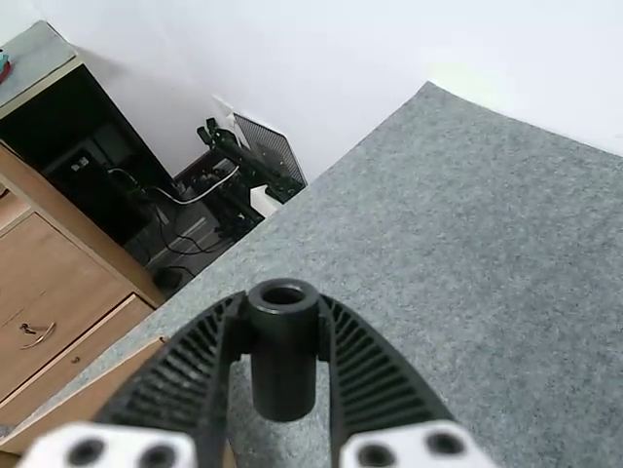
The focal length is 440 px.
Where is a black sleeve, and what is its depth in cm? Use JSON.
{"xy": [283, 352], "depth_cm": 12.3}
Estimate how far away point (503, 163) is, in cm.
46.6
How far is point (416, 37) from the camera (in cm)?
52.1
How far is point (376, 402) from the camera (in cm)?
8.7
